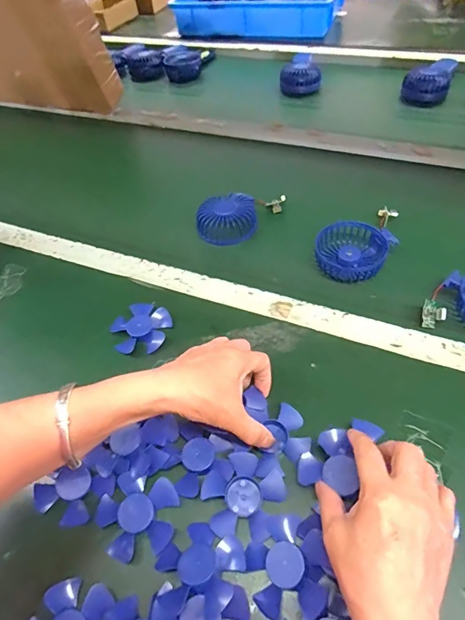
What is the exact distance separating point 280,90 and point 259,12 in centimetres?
31.8

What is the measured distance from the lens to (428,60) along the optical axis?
85.6cm

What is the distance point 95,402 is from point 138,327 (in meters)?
0.169

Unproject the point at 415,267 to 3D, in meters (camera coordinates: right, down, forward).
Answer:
(0.242, -0.057, 0.536)

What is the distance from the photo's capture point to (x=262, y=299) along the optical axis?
1.626 feet

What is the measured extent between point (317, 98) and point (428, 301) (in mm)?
591

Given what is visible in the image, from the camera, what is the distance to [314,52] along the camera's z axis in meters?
0.935

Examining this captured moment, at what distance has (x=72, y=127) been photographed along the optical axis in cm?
85.0

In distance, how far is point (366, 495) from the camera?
27.8 centimetres

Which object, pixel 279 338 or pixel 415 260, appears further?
pixel 415 260

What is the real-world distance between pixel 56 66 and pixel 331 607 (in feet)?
2.955

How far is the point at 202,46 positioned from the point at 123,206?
0.472 meters

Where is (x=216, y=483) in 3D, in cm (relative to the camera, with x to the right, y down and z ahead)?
(-1.4, 15.5, 36.1)

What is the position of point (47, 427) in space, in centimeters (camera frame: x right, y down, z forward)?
(-13.7, 8.7, 30.0)

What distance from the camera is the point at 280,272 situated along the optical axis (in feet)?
1.764

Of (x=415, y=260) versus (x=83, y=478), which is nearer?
(x=83, y=478)

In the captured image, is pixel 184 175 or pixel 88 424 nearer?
pixel 88 424

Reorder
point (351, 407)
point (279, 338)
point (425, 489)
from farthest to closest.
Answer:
point (279, 338) > point (351, 407) > point (425, 489)

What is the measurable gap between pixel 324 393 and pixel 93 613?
27.1 cm

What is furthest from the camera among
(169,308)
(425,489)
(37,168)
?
(37,168)

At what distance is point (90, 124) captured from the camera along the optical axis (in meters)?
0.843

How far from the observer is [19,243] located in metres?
0.607

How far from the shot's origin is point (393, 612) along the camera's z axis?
0.805ft
